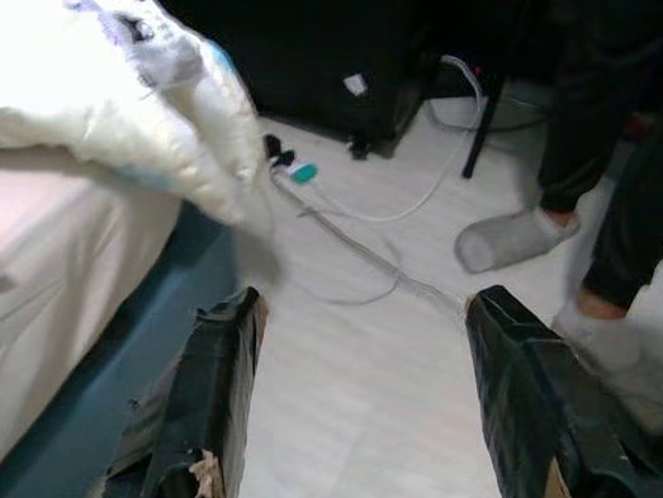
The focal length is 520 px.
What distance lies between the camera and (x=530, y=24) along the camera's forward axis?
0.947 meters

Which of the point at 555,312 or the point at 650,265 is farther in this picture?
the point at 555,312

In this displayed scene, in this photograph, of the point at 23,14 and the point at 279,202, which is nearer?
the point at 23,14

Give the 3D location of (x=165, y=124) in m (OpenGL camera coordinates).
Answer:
(-0.150, 0.112, -0.461)

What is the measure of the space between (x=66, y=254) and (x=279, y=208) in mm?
598

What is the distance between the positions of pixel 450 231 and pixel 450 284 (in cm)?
12.7

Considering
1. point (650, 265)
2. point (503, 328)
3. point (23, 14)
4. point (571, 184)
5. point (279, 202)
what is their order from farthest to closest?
point (279, 202) → point (571, 184) → point (650, 265) → point (23, 14) → point (503, 328)

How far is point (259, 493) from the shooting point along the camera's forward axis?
2.363 ft

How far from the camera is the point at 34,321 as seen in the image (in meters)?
0.464

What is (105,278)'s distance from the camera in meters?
0.536

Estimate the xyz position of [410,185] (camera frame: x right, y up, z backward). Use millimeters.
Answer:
(167, 136, -1104)

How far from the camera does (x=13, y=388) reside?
462 millimetres

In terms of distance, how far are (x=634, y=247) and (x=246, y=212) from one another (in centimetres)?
55.2

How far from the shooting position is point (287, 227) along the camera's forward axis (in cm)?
102.1

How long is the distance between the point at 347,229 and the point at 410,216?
0.133m

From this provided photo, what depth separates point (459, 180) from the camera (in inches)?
43.93

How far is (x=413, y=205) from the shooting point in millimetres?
1068
